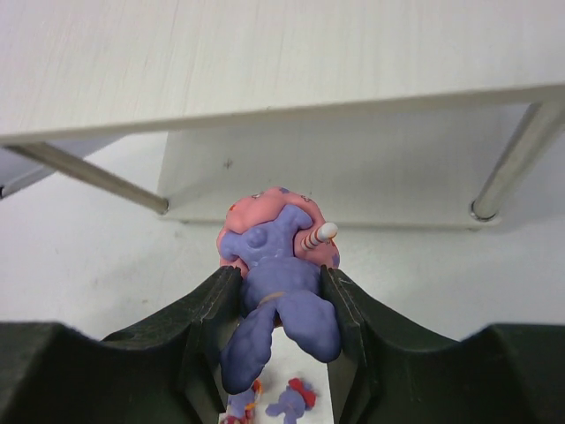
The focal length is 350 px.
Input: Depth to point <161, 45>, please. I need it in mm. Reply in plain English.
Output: It's roughly 245 mm from the lens.
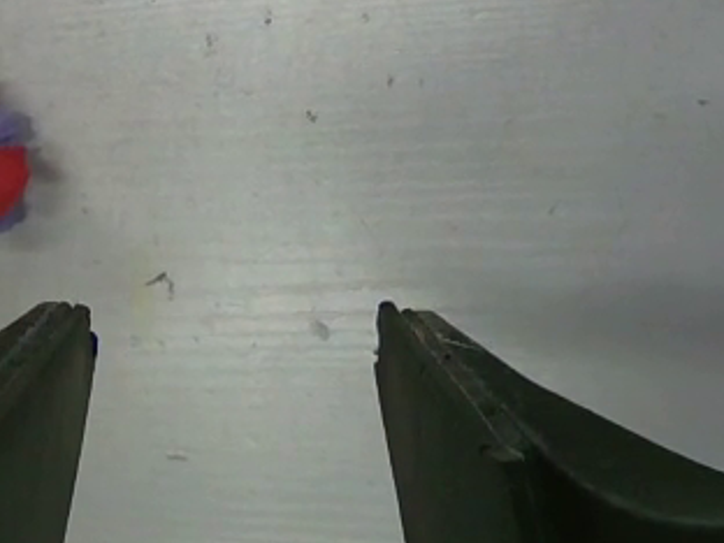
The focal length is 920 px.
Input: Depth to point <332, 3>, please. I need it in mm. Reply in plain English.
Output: It's roughly 214 mm from the lens.
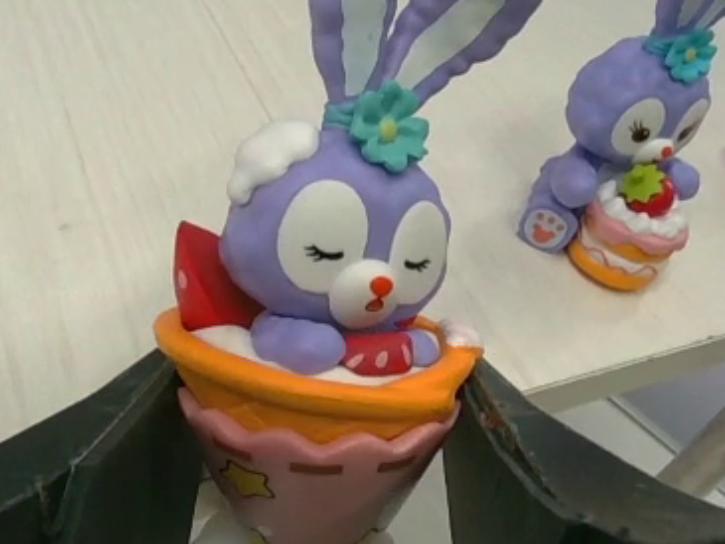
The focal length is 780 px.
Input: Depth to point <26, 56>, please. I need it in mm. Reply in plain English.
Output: It's roughly 211 mm from the lens.
